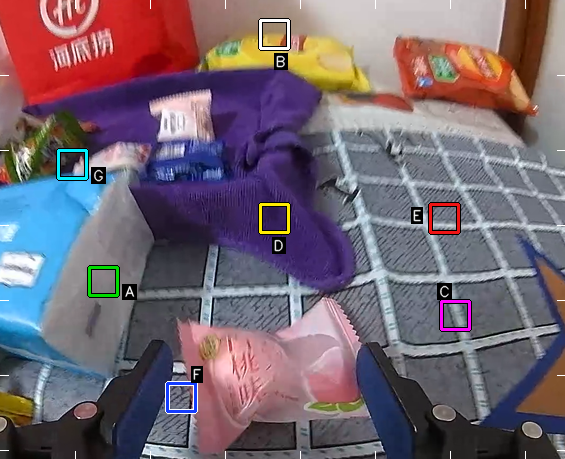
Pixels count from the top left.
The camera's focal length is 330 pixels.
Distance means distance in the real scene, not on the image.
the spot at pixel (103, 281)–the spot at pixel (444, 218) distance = 0.190 metres
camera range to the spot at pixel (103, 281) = 0.125 metres
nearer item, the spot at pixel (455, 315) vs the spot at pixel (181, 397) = the spot at pixel (181, 397)
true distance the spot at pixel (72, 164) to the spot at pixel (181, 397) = 0.232 metres
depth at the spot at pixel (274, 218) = 0.157 metres
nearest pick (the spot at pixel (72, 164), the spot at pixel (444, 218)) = the spot at pixel (444, 218)
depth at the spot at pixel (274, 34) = 0.400 metres
